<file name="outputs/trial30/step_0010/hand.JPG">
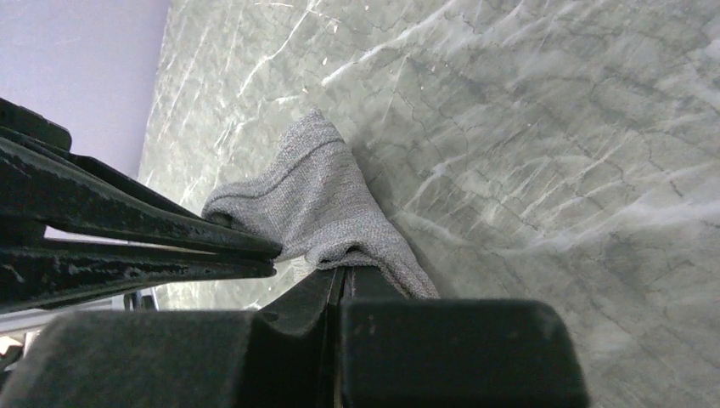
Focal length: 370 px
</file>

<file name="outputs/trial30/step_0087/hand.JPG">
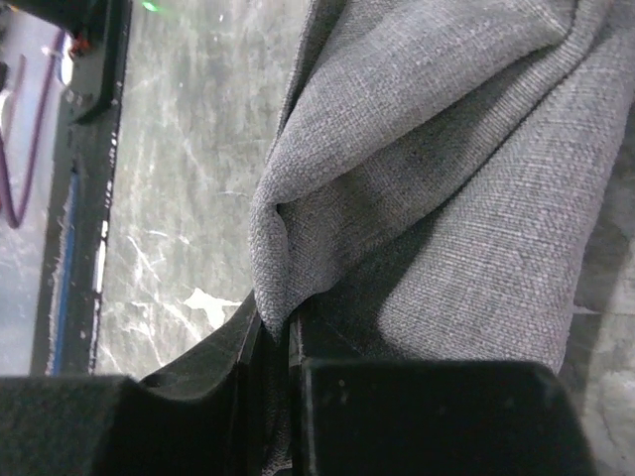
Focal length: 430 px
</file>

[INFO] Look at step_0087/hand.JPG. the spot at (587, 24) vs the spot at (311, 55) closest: spot at (587, 24)
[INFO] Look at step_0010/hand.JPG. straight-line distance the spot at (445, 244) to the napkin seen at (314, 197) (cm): 5.1
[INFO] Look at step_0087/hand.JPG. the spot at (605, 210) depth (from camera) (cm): 9.9
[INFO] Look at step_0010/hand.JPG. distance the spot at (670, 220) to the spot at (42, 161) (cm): 14.1
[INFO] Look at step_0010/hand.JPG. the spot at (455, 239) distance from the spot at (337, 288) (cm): 5.3
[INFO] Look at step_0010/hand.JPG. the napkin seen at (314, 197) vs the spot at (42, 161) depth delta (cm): 5.9
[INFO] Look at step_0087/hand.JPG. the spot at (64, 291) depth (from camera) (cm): 31.3
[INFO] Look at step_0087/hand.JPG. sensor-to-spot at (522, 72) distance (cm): 9.3
